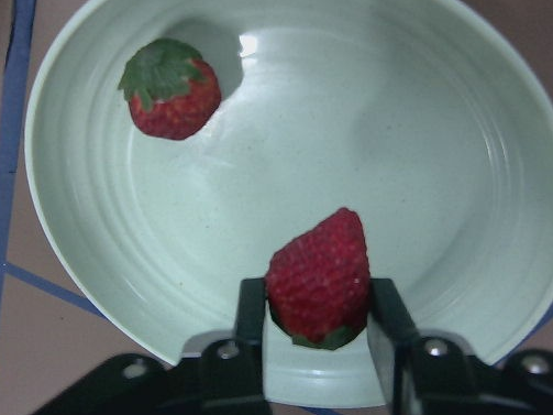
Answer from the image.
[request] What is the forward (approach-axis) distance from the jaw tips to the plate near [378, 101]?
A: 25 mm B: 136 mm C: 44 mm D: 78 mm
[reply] A
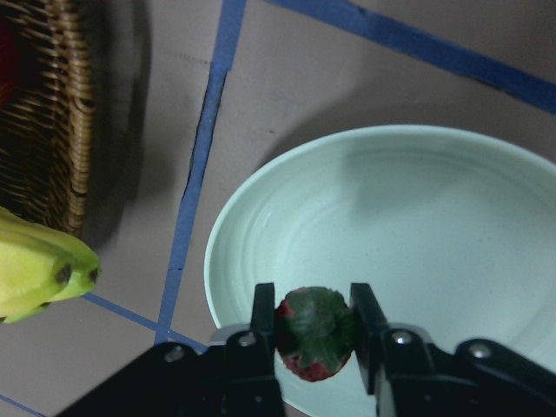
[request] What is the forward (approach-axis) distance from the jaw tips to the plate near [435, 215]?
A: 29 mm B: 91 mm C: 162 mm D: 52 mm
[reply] A
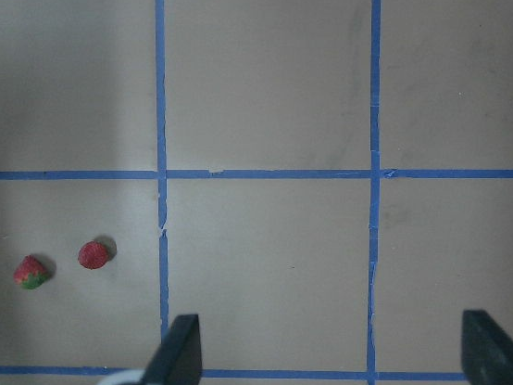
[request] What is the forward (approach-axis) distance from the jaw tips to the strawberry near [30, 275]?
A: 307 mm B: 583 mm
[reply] A
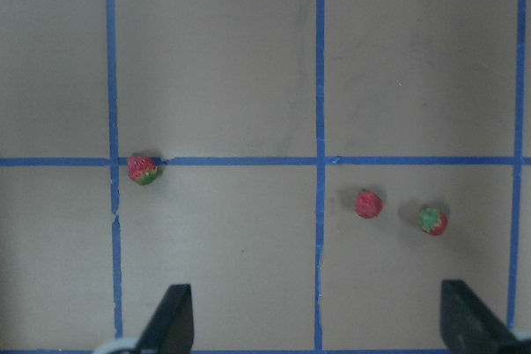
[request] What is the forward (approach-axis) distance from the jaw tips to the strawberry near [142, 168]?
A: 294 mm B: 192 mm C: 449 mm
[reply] A
